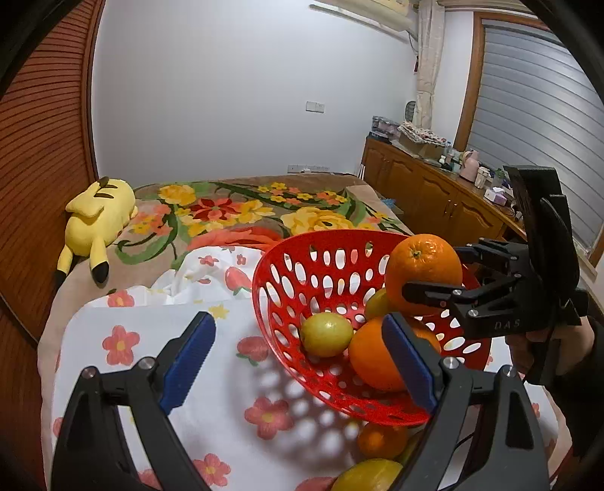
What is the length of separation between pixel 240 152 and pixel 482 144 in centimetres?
207.6

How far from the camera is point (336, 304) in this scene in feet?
0.972

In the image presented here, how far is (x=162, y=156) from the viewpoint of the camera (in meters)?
1.585

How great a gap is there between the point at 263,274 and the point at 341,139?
2.177m

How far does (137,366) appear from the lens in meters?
0.062

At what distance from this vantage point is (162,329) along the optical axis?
0.228m

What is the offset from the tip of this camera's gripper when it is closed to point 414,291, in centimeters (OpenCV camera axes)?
(9.2, -0.1, 3.8)

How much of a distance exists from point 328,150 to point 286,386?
2190 millimetres

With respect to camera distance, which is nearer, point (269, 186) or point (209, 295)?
point (209, 295)

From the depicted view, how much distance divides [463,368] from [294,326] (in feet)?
0.610

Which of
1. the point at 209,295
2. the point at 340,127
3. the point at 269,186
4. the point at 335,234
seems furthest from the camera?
the point at 340,127

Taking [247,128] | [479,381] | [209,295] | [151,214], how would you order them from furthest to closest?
[247,128]
[151,214]
[209,295]
[479,381]

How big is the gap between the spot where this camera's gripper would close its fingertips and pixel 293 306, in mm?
116

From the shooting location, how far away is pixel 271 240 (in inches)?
34.55

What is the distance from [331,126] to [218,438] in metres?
2.241

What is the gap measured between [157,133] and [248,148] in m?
0.817

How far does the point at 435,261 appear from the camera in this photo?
17.2cm

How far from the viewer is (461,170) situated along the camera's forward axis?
4.534 ft

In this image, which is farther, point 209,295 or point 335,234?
point 209,295

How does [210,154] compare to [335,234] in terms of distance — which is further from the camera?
[210,154]

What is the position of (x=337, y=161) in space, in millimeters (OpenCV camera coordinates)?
(369, -881, 2180)

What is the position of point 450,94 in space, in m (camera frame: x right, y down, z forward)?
(1.333, -1.376, 1.378)

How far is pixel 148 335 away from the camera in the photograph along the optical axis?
21.6cm

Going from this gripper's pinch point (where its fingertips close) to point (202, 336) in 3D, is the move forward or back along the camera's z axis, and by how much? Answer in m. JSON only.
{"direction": "back", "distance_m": 0.033}

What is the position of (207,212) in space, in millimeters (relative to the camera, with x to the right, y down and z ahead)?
(-412, -167, 968)

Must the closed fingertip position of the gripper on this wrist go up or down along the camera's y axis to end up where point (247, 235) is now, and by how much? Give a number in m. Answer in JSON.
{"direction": "up", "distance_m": 0.093}

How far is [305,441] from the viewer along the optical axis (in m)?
0.161
